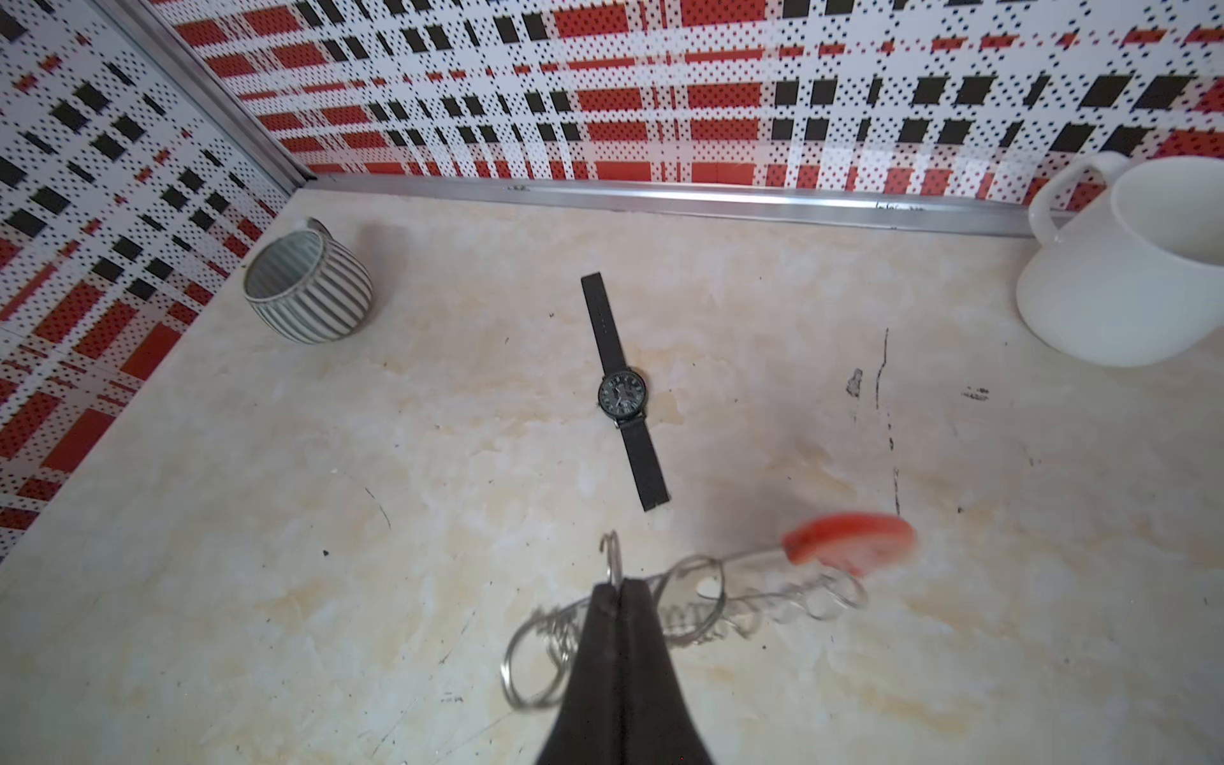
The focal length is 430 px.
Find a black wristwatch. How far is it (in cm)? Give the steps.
Position in the image: (622, 389)
Opposite edges: (597, 273), (645, 510)
Apparent size = √((645 - 597)² + (510 - 273)²) = 242 px
Actual size ≈ 21.8 cm
Depth = focal length · actual size / apparent size = 430 · 21.8 / 242 = 38.7 cm
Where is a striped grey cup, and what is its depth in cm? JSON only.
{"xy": [308, 288], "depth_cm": 39.6}
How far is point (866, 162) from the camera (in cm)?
40.9
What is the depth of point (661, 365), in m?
0.364
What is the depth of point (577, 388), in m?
0.371
